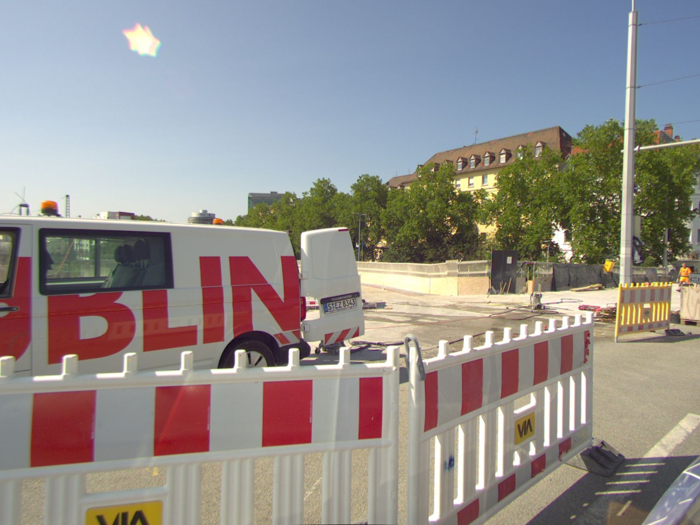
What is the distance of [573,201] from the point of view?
47624 millimetres

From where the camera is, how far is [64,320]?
3.84m

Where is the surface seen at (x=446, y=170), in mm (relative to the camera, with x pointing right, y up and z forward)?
(14373, 13147, 64198)

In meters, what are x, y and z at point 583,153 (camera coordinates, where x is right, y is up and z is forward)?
(25.23, 11.32, 46.83)

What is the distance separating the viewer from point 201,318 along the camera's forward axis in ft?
15.1

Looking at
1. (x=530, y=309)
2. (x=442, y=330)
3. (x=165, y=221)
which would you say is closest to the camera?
(x=165, y=221)

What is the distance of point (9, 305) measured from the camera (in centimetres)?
361

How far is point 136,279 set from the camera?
4499 mm

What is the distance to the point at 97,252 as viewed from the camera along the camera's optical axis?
400cm

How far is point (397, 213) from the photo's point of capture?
226 feet

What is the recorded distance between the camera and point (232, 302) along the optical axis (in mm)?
4871

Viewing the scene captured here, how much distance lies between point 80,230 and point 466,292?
19674mm

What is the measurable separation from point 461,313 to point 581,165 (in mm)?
41088

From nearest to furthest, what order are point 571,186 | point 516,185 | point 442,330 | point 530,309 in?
point 442,330
point 530,309
point 571,186
point 516,185

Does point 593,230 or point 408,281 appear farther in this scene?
point 593,230

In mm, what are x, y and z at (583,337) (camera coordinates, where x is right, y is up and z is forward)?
(4659, -1439, 8702)

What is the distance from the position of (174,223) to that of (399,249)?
64.7 meters

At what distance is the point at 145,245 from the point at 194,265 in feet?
1.69

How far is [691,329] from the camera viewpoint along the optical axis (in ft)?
32.3

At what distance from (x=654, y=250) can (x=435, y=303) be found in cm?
3773

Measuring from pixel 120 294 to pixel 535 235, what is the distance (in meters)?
50.0

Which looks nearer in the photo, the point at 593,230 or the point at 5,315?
the point at 5,315

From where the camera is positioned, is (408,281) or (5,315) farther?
(408,281)
